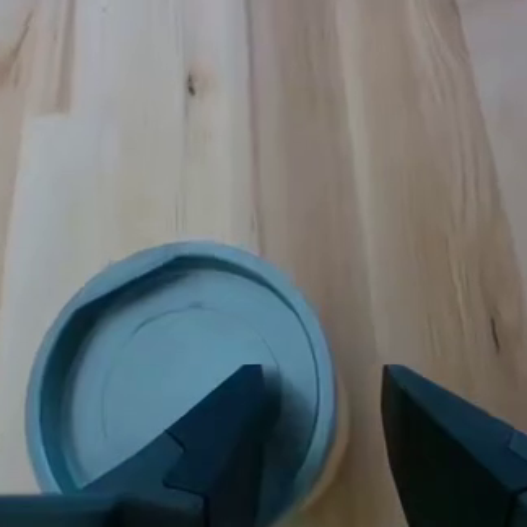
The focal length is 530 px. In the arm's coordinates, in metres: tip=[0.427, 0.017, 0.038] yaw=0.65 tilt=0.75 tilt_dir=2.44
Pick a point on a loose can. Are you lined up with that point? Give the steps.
Loose can: pixel (179, 384)
Going straight down, the gripper lands at: (320, 390)
Gap right in the image ≈ -0.031 m
Gap up in the image ≈ 0.002 m
Image right, in the arm's axes = (cos(yaw), sin(yaw)) = (cos(0.65), sin(0.65)) = (0.796, 0.605)
Image up, in the arm's axes = (-sin(yaw), cos(yaw)) = (-0.605, 0.796)
Move = gap right · image right + gap up · image up = -0.031 · (0.796, 0.605) + 0.002 · (-0.605, 0.796) = (-0.026, -0.017) m
Target = tip + move = (0.427, 0.017) + (-0.026, -0.017) = (0.401, 0.000) m
Distance to move = √((-0.026)² + (-0.017)²) = 0.031 m
Lined up (within 0.02 m)? 0.031 ≥ 0.02, so no
